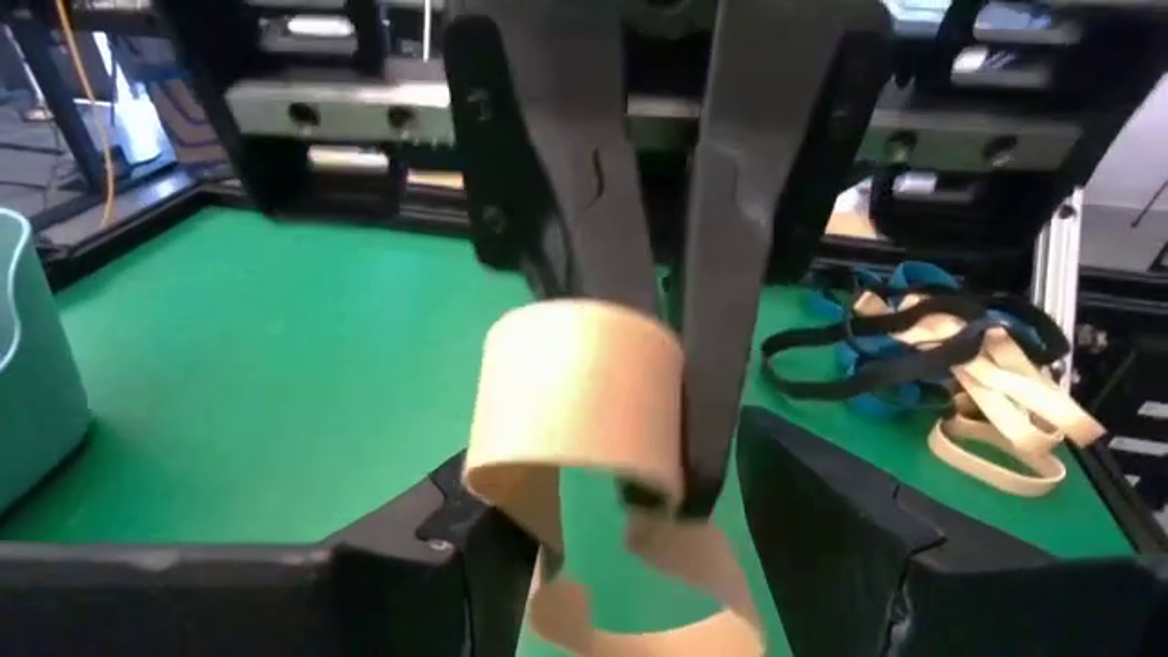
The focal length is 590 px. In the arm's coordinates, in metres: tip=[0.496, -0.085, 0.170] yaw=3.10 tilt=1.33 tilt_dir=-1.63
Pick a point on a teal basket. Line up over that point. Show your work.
Teal basket: at (42, 393)
Where the gripper would land: (643, 437)
Error right in the image ≈ -0.268 m
Error up in the image ≈ 0.140 m
Image right, in the arm's axes = (cos(yaw), sin(yaw)) = (cos(3.10), sin(3.10)) = (-0.999, 0.042)
Image up, in the arm's axes = (-sin(yaw), cos(yaw)) = (-0.042, -0.999)
Move = error right × image right + error up × image up = -0.268 × (-0.999, 0.042) + 0.140 × (-0.042, -0.999) = (0.262, -0.151) m
Target = tip + move = (0.496, -0.085) + (0.262, -0.151) = (0.758, -0.236) m
Distance to move = √(0.262² + (-0.151)²) = 0.302 m
Lined up to begin with (within 0.02 m)? 0.302 ≥ 0.02, so no
